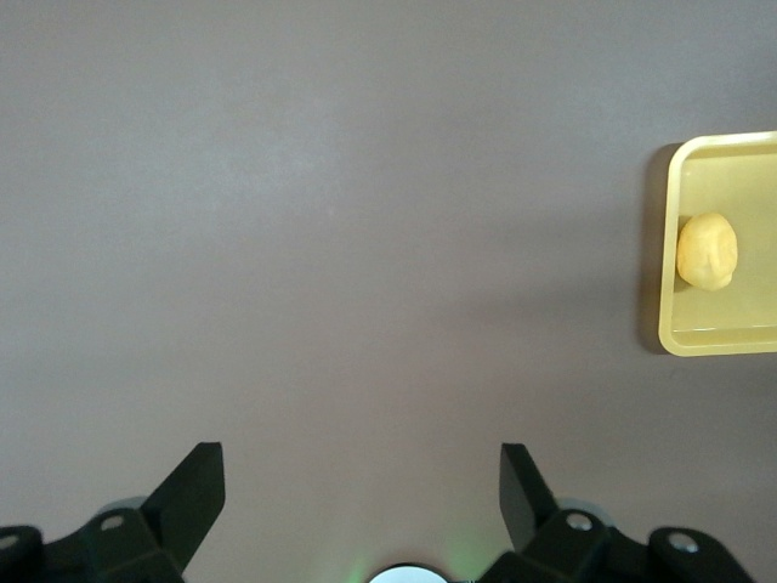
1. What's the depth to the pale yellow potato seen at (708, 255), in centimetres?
It's about 53.1 centimetres away.
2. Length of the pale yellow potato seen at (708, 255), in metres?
I'd guess 0.087 metres.
